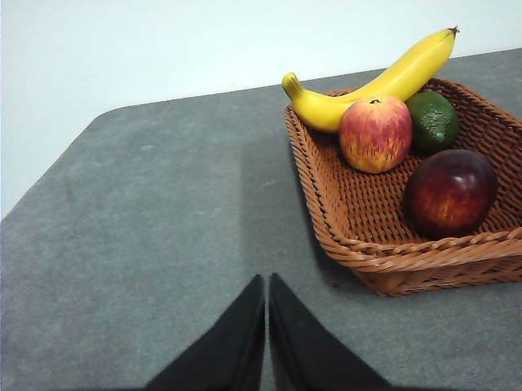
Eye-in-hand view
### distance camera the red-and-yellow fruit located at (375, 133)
0.342 m

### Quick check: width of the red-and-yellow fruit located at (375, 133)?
0.067 m

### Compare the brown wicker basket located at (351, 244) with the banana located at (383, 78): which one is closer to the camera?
the brown wicker basket

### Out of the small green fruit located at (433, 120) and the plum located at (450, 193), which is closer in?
the plum

